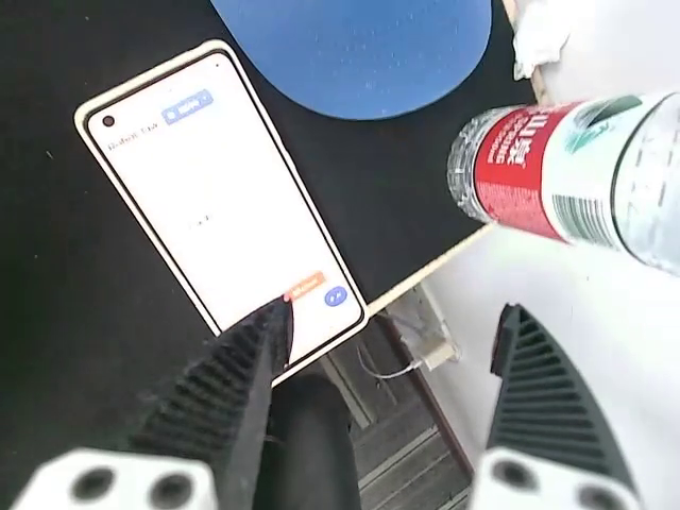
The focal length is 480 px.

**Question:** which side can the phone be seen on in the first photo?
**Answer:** Left.

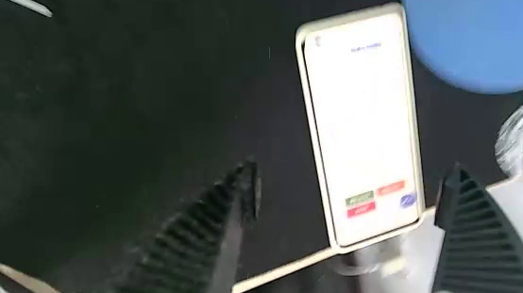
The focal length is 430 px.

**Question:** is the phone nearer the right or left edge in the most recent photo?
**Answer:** Right.

